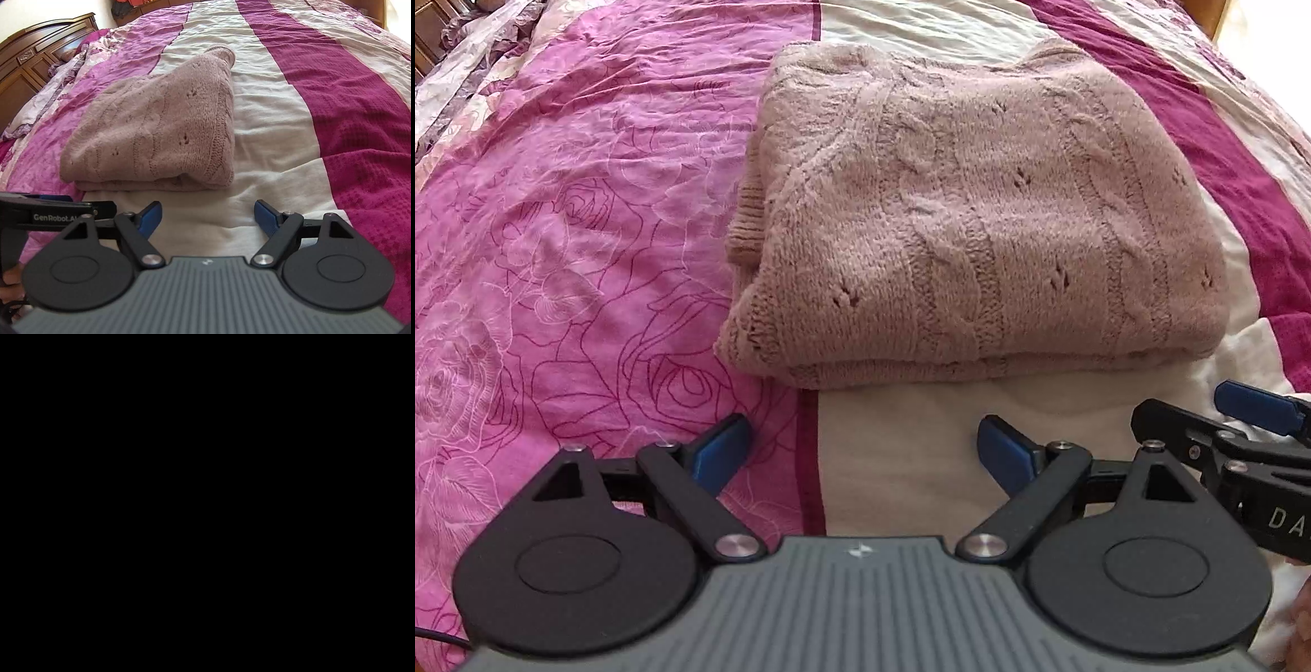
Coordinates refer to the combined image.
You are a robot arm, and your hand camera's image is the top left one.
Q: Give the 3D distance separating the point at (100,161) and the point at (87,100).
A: Between the point at (100,161) and the point at (87,100), the distance is 14.4 in.
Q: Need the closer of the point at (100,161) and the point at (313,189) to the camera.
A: Between the point at (100,161) and the point at (313,189), the one more in the foreground is the point at (313,189).
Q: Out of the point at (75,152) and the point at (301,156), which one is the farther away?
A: Seen from the camera, of the point at (75,152) and the point at (301,156) the further one is the point at (75,152).
